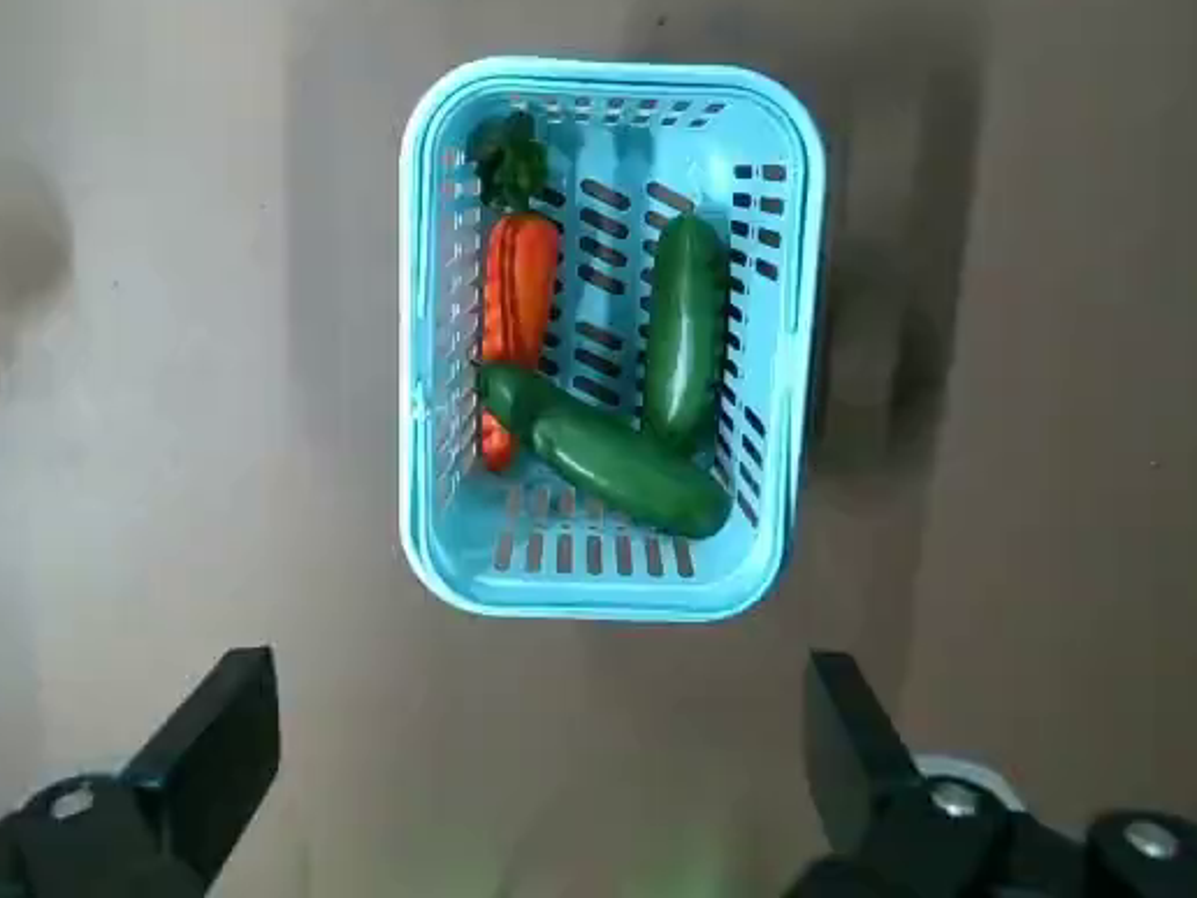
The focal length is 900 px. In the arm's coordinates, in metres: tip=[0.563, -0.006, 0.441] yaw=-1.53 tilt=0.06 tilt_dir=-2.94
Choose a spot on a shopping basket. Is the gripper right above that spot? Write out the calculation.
Shopping basket: pixel (775, 351)
Where the gripper would land: (579, 313)
Gap right in the picture ≈ 0.101 m
Gap up in the picture ≈ -0.002 m
Picture right, in the arm's axes = (cos(yaw), sin(yaw)) = (cos(-1.53), sin(-1.53)) = (0.041, -0.999)
Picture up, in the arm's axes = (-sin(yaw), cos(yaw)) = (0.999, 0.041)
Move = gap right * picture right + gap up * picture up = 0.101 * (0.041, -0.999) + (-0.002) * (0.999, 0.041) = (0.002, -0.101) m
Target = tip + move = (0.563, -0.006) + (0.002, -0.101) = (0.565, -0.107) m
Length of the move = sqrt(0.002^2 + (-0.101)^2) = 0.101 m
Lined up (within 0.02 m)? 0.101 >= 0.02, so no
